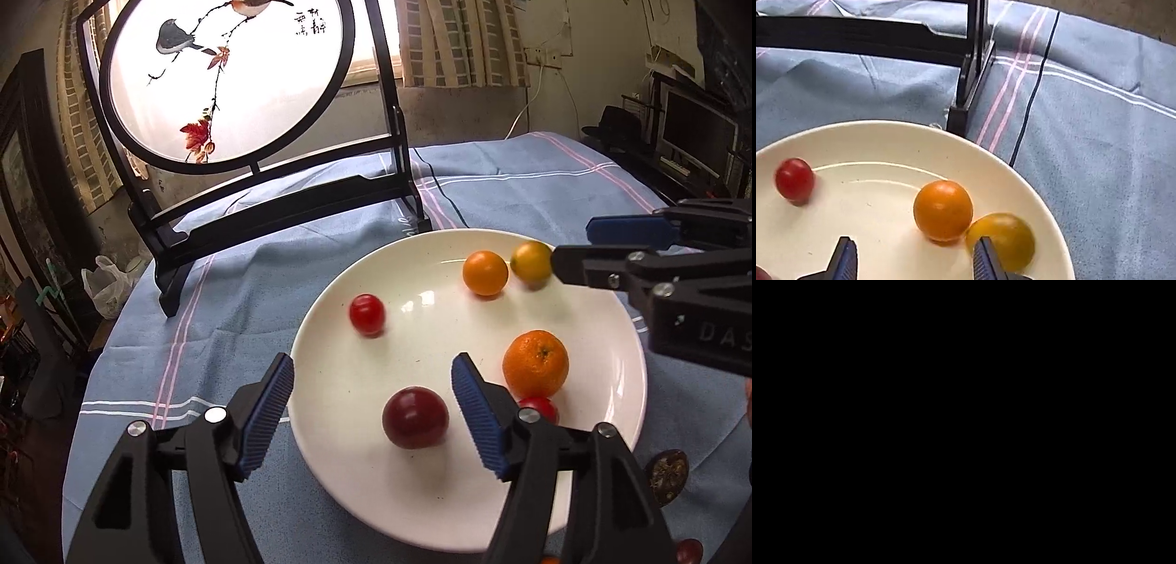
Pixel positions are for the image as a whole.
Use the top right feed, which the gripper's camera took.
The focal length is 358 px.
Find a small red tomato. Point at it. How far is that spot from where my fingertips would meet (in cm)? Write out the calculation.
Where the fingertips would meet: at (919, 255), depth ≈ 12.9 cm
Small red tomato: at (794, 179), depth ≈ 23.9 cm
Ahead = object depth - fingertip depth = 23.9 - 12.9 = 11.0 cm
Right of the fingertips ≈ -8.6 cm
Down from the fingertips ≈ -2.0 cm
Distance = sqrt(ahead^2 + right^2 + down^2) = sqrt(11.0^2 + (-8.6)^2 + (-2.0)^2) = 14.1 cm
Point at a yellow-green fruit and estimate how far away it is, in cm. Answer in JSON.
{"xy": [1004, 241], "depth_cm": 18.9}
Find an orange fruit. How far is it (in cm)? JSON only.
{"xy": [944, 212], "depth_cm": 21.0}
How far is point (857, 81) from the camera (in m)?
0.379
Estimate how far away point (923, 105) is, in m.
0.344
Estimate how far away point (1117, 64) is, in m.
0.380
